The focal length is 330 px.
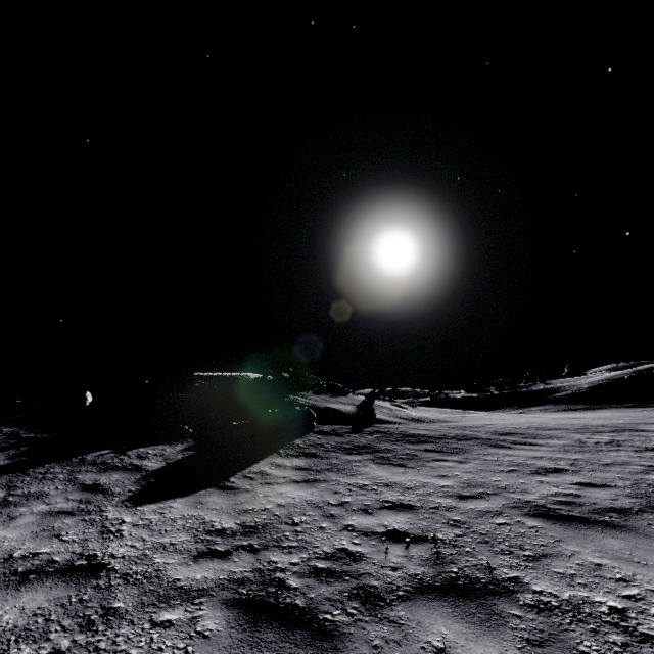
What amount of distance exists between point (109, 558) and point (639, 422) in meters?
17.6

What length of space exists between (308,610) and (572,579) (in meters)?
2.56

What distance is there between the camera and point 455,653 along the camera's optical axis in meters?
2.37

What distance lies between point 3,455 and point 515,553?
421 inches

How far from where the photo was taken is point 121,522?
482 centimetres

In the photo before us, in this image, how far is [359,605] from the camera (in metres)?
2.93

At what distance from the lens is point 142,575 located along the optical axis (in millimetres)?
3457

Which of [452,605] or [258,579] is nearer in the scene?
[452,605]

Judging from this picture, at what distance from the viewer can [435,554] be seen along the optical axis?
12.3 feet

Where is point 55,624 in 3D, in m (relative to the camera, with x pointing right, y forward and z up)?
(-2.33, 2.80, -2.55)

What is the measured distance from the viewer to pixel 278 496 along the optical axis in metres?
5.95

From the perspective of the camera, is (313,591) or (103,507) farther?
(103,507)

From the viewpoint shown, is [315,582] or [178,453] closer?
[315,582]

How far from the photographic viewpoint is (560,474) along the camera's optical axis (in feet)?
21.7

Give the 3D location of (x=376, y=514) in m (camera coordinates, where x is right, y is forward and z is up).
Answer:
(0.75, 4.93, -2.83)

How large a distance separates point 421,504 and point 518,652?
9.70ft

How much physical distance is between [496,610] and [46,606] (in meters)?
4.04

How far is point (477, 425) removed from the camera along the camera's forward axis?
1477cm

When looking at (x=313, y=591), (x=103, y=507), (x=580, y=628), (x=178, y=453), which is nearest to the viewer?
(x=580, y=628)

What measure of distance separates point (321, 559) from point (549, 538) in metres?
2.80

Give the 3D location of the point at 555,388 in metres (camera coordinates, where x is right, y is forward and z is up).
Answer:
(18.99, 27.19, -5.14)

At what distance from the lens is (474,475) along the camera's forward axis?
6836 millimetres

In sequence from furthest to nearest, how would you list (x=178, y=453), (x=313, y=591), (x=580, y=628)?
1. (x=178, y=453)
2. (x=313, y=591)
3. (x=580, y=628)
